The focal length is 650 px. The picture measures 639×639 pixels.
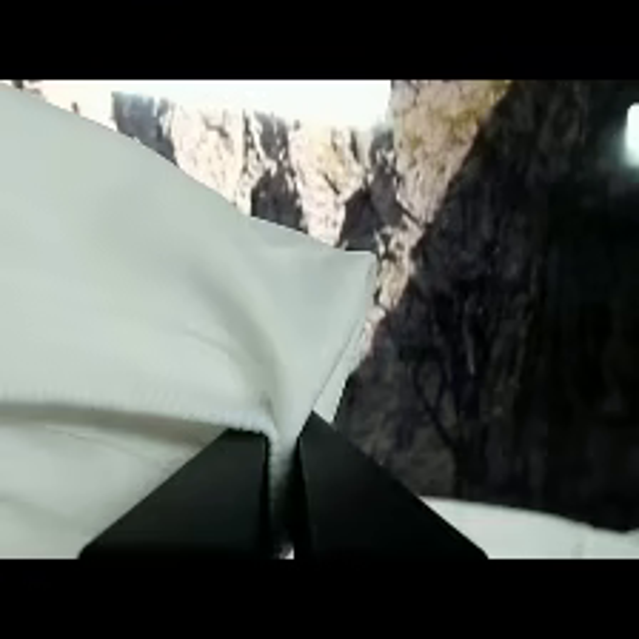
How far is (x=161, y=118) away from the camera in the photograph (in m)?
0.262

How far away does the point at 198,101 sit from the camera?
10.36 inches

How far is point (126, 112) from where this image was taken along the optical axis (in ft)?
0.855
